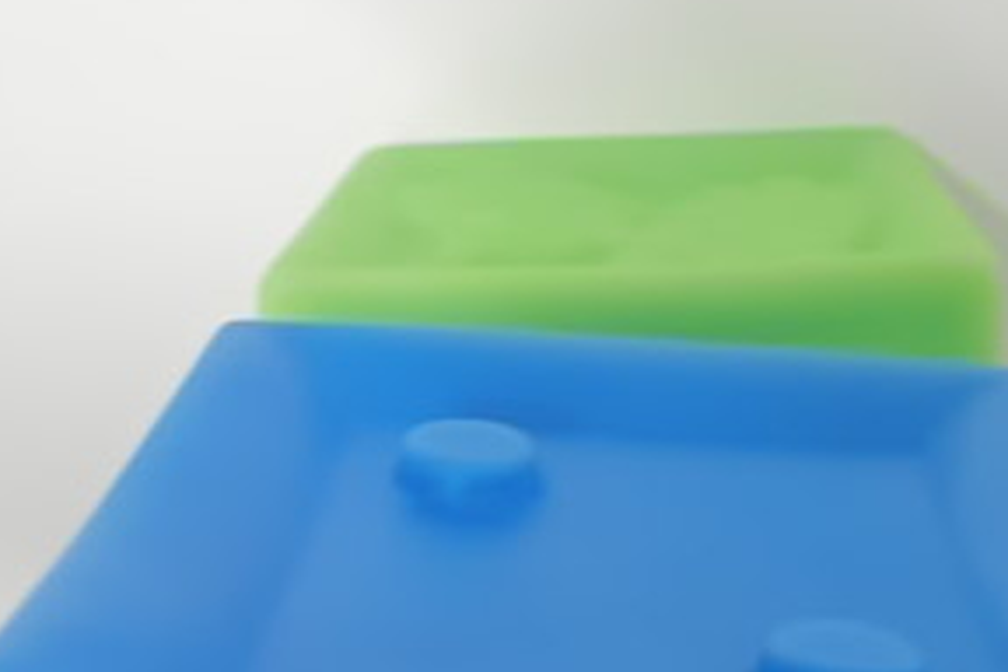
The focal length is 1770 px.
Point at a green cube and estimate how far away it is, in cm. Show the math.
Pixel: (789, 236)
Opposite edges: (322, 208), (989, 248)
Span in the image = √((989 - 322)² + (248 - 208)²) = 668 px
Physical span ≈ 5.6 cm
Distance = focal length × physical span / span in the image = 1770 × 5.6 / 668 = 14.8 cm
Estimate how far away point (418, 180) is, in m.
0.16
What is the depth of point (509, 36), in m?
0.17
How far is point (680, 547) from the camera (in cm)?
8.7
